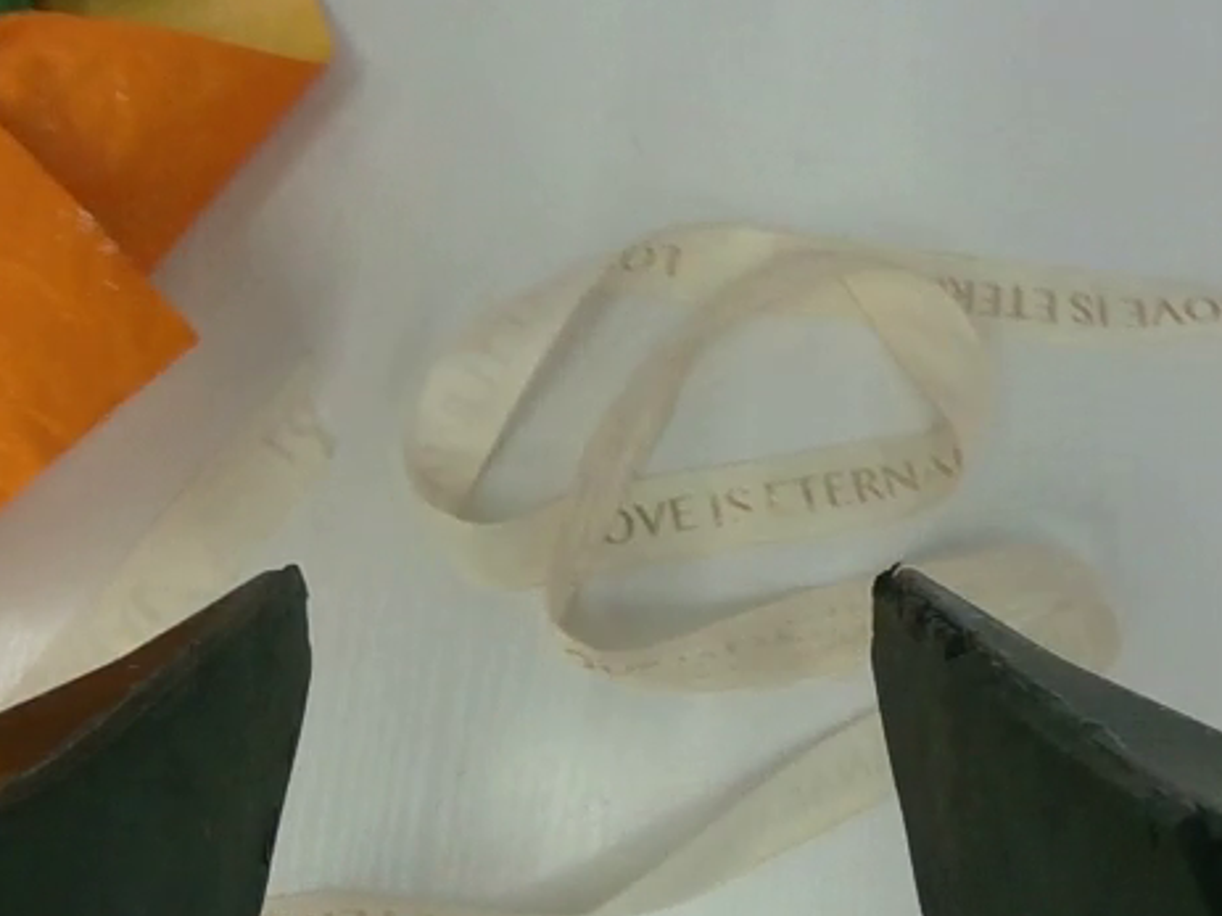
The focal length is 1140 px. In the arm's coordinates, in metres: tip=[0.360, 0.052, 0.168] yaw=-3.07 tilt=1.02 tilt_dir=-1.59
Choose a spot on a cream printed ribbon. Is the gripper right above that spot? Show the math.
Cream printed ribbon: pixel (935, 302)
Where the gripper would land: (510, 599)
Gap right in the picture ≈ 0.118 m
Gap up in the picture ≈ 0.083 m
Picture right, in the arm's axes = (cos(yaw), sin(yaw)) = (cos(-3.07), sin(-3.07)) = (-0.997, -0.072)
Picture up, in the arm's axes = (-sin(yaw), cos(yaw)) = (0.072, -0.997)
Move = gap right × picture right + gap up × picture up = 0.118 × (-0.997, -0.072) + 0.083 × (0.072, -0.997) = (-0.112, -0.091) m
Goal = tip + move = (0.360, 0.052) + (-0.112, -0.091) = (0.248, -0.039) m
Distance to move = √((-0.112)² + (-0.091)²) = 0.144 m
Lined up (within 0.02 m)? 0.144 ≥ 0.02, so no
